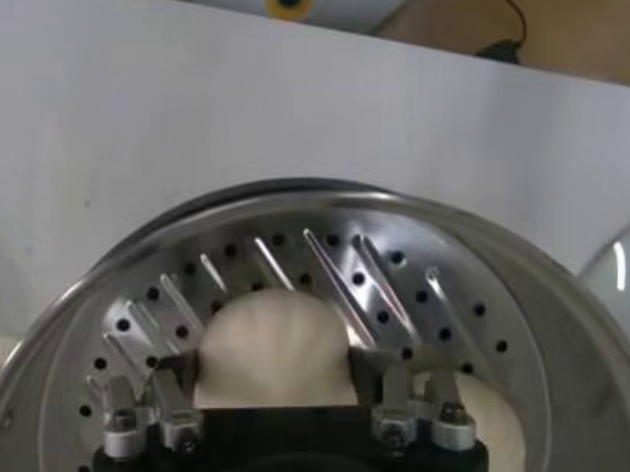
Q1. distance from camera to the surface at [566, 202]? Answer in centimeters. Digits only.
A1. 42.4

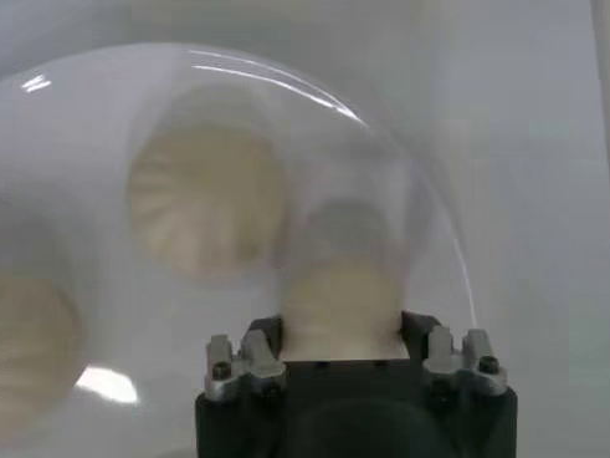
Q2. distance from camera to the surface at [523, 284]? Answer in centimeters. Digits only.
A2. 26.8

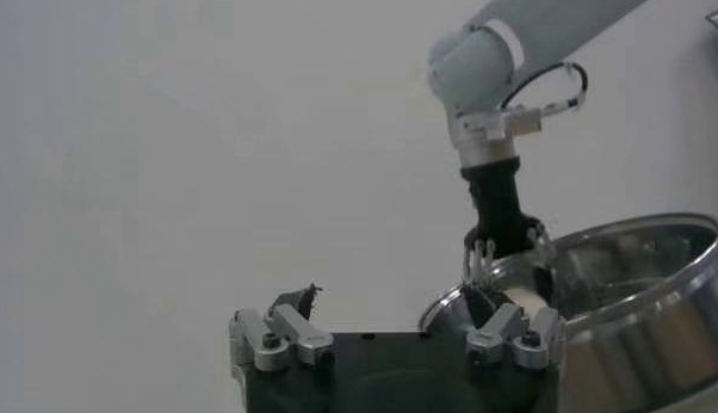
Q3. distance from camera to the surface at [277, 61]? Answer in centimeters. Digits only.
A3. 72.3

